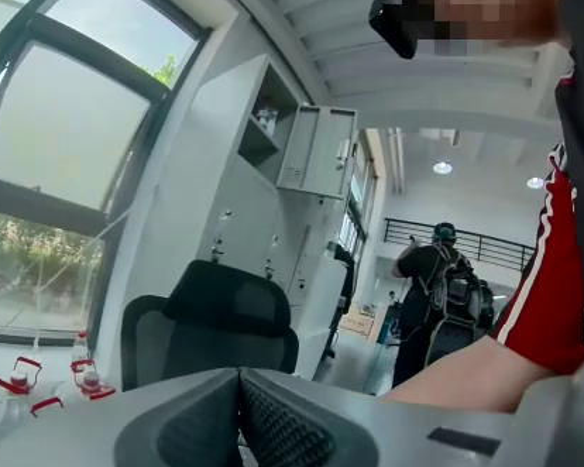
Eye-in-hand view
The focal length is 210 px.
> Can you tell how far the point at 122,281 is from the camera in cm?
75.5 centimeters
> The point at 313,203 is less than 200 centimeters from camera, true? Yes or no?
yes
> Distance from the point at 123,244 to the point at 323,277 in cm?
123.9 centimeters
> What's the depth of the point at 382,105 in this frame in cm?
191.0 centimeters
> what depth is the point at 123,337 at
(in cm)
35.5 centimeters
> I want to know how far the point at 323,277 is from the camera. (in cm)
145.9 centimeters
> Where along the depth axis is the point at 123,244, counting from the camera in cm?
85.2 centimeters
